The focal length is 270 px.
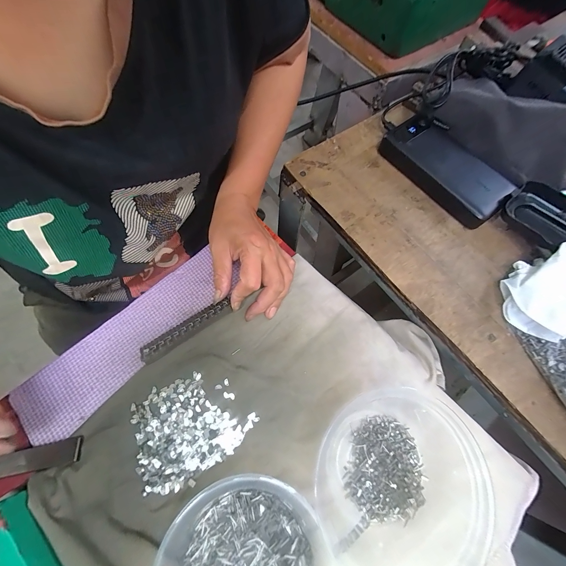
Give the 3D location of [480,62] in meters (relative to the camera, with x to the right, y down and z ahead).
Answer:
(0.248, -0.277, 0.335)

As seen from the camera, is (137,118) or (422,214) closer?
(137,118)

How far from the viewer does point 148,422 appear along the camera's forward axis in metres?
0.244

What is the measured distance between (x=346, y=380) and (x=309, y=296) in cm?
9.6

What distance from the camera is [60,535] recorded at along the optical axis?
194mm

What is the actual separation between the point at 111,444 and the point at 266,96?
0.379 meters

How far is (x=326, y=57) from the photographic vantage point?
555 millimetres

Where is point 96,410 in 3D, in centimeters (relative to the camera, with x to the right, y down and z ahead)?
(-17.3, 11.8, 24.9)

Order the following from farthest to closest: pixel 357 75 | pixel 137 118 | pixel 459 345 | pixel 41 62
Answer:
pixel 357 75, pixel 459 345, pixel 137 118, pixel 41 62

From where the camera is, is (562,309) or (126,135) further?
(562,309)

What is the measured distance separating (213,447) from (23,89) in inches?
11.03

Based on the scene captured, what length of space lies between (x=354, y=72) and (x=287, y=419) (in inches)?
24.18

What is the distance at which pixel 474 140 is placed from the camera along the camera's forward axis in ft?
1.057

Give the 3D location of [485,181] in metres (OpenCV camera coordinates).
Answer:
(0.232, -0.116, 0.305)

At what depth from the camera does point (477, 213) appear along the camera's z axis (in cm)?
29.3

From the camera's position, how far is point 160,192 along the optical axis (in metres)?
0.245

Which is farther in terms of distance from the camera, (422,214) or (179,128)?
(422,214)

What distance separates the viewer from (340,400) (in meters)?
0.265

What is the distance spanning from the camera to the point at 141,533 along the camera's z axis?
21.2 centimetres

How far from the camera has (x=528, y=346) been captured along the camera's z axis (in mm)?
257

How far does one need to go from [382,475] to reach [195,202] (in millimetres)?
322

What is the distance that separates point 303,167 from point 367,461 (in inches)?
12.82

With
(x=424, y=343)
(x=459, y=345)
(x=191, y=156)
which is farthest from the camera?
(x=424, y=343)
